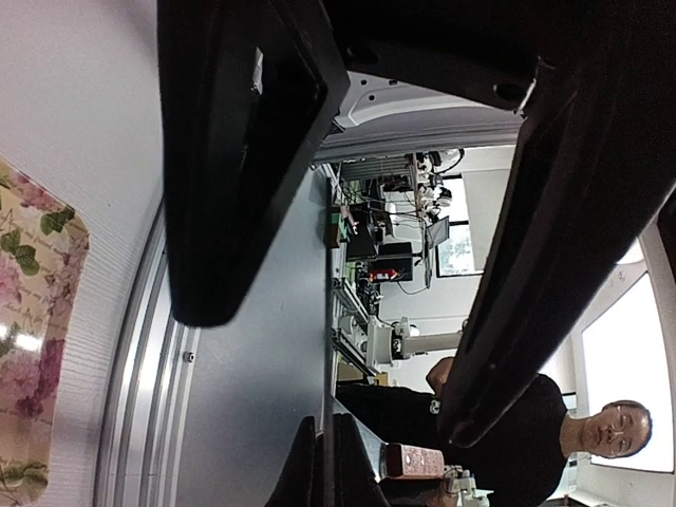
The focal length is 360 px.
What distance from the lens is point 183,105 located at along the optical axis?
0.157ft

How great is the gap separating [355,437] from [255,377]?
40.6cm

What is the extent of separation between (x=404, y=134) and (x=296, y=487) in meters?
0.663

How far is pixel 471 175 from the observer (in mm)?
5477

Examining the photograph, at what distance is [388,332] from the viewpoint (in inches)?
39.19

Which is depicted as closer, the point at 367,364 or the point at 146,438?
the point at 146,438

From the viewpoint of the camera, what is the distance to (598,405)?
2937 mm

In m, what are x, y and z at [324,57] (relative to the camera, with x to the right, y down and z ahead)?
(-0.001, -0.043, 0.074)

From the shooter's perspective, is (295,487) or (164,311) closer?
(295,487)

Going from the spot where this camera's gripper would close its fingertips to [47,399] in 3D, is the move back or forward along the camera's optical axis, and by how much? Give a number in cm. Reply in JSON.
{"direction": "forward", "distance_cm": 8.3}

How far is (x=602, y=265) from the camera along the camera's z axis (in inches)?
1.42

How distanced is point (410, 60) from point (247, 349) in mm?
416

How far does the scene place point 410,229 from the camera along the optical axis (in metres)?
3.107

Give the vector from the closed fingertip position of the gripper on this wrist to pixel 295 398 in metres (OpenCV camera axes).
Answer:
(-0.055, 0.197, 0.464)

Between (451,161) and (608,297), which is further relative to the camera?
(608,297)

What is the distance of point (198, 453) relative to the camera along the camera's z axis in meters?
0.316

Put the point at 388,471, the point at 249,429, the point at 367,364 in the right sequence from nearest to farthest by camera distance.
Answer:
1. the point at 388,471
2. the point at 249,429
3. the point at 367,364

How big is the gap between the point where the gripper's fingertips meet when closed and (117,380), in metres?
0.237

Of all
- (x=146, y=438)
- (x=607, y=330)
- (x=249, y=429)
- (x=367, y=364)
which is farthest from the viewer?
(x=607, y=330)

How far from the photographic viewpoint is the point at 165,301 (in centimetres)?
30.8

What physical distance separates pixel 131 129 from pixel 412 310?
4746 millimetres

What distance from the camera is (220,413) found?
36.5 cm

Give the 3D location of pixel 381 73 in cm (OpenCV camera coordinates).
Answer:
(1.5, -5.0, 9.4)

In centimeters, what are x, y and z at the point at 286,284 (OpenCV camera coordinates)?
(-6.6, 5.8, 56.7)

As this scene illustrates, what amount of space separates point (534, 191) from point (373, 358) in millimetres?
960

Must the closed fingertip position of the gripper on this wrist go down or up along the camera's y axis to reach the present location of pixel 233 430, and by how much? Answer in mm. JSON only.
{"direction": "down", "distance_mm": 167}

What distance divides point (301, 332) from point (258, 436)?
214 millimetres
